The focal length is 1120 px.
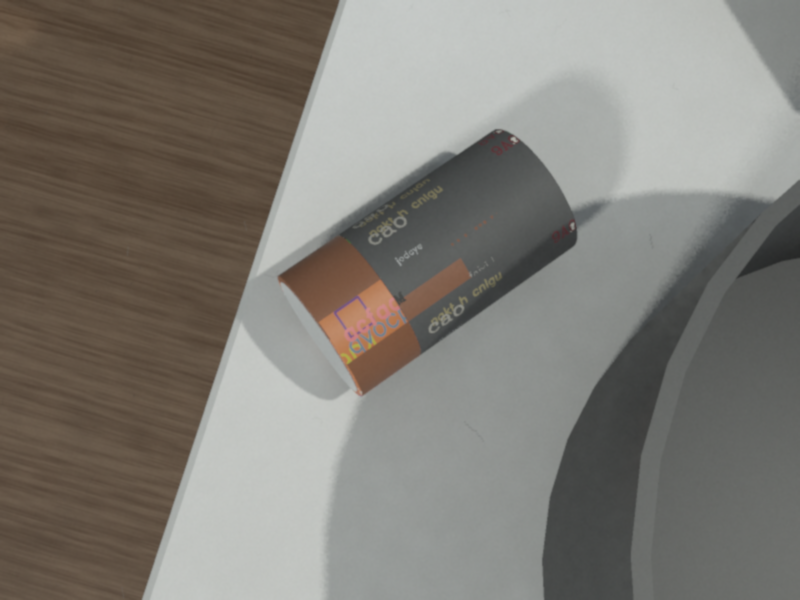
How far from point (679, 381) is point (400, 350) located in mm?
83

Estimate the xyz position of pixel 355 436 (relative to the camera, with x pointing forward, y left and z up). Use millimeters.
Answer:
(263, 10, -32)

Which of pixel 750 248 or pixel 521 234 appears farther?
pixel 521 234

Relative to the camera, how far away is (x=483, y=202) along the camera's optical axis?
0.243 meters

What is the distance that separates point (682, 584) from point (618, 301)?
0.222 ft

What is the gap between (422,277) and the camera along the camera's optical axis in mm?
239

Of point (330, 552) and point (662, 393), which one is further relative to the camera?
point (330, 552)

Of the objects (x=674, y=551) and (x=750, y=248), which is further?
(x=674, y=551)

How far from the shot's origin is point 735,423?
26.3cm

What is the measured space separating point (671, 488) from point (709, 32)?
0.119 metres

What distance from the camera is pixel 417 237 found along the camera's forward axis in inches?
9.47

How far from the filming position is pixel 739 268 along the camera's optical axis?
17.7 cm

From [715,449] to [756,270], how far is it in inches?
1.77

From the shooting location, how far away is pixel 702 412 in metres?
0.264

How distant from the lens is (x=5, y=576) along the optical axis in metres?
1.053

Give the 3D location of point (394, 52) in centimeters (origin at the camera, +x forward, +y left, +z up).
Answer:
(28.6, 0.1, 6.3)

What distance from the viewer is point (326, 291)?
23.7 centimetres

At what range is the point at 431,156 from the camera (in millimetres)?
280

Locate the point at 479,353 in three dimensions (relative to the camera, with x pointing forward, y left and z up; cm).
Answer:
(26.9, -1.9, -1.3)

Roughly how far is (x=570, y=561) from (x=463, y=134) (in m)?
0.113
